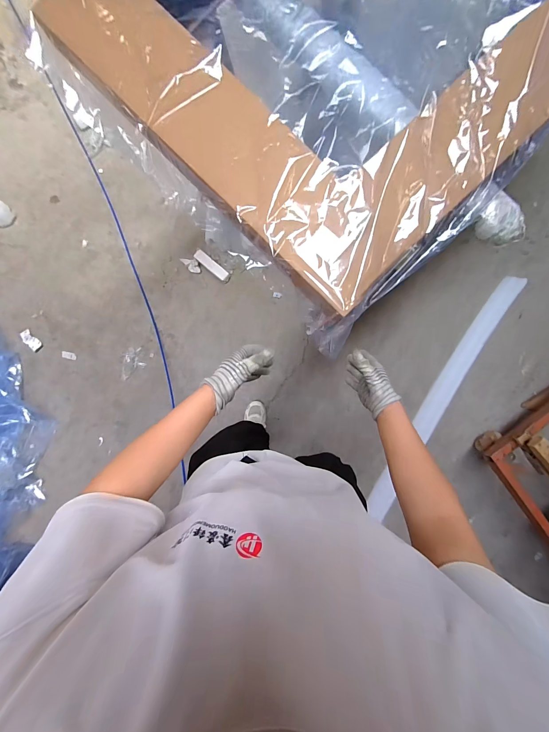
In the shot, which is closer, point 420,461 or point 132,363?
point 420,461

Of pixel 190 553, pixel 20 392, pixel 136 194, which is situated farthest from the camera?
pixel 136 194

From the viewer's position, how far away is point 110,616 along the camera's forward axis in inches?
7.31

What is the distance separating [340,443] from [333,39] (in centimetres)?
128.7

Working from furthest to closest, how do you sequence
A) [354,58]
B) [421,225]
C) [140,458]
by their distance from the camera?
[354,58]
[421,225]
[140,458]

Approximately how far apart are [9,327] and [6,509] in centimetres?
81.9

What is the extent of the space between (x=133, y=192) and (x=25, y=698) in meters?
1.829

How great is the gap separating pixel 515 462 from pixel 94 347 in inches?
80.35

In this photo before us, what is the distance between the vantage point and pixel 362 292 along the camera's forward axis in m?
0.528

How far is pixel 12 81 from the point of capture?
4.979ft

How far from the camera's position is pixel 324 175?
530 mm

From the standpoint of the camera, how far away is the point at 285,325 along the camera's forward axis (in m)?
1.421

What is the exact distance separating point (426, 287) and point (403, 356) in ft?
1.192

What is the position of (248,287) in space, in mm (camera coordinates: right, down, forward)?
(-127, -386, 1443)

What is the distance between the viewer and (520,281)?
4.708 ft

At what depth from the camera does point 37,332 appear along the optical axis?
141.6 centimetres

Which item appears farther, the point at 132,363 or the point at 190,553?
the point at 132,363

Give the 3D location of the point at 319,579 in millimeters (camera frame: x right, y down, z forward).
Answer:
(36, 170, 234)

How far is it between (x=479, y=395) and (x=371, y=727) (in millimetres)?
1579

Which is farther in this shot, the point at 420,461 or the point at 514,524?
the point at 514,524

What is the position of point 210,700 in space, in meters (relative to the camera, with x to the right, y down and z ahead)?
(-0.034, 0.176, 0.155)

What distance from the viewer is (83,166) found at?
58.59 inches

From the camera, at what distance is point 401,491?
0.439 meters
